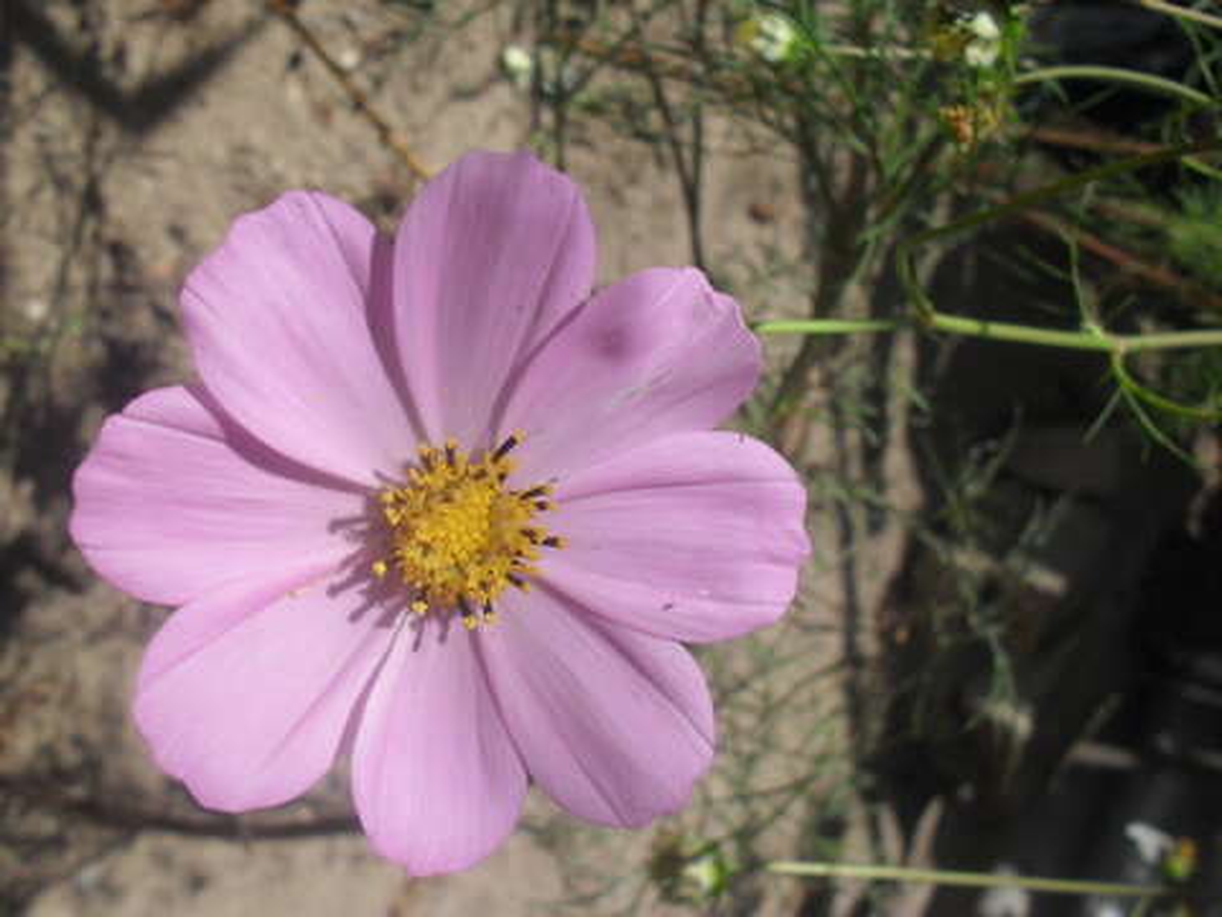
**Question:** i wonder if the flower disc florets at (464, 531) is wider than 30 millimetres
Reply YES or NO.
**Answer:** NO

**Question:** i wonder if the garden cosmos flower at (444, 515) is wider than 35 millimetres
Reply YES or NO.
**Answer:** YES

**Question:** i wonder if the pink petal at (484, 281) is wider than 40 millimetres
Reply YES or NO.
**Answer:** NO

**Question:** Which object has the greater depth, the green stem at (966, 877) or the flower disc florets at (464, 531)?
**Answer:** The green stem

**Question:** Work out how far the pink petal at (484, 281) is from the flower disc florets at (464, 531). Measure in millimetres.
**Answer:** About 27 millimetres

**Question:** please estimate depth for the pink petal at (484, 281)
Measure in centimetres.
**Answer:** About 16.5 centimetres

